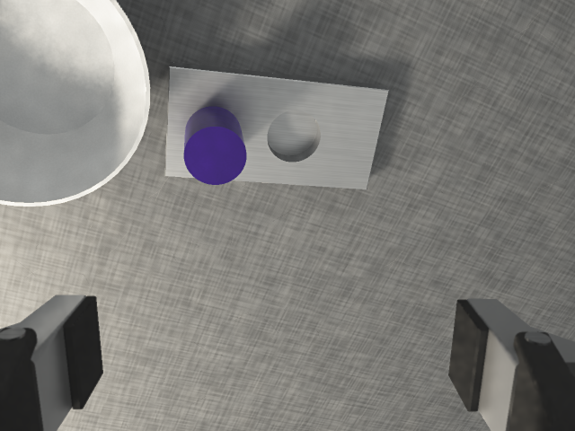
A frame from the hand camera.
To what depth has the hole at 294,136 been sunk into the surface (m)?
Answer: 0.010
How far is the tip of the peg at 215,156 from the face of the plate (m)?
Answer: 0.032
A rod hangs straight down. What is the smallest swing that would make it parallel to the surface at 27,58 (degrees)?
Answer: 90
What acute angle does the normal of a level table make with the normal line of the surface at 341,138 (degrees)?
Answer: 0
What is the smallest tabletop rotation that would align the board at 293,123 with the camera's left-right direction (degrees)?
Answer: 8
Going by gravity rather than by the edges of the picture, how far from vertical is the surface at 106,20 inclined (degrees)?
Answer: 32
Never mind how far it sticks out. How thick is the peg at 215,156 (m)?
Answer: 0.028
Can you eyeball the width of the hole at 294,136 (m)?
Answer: 0.028
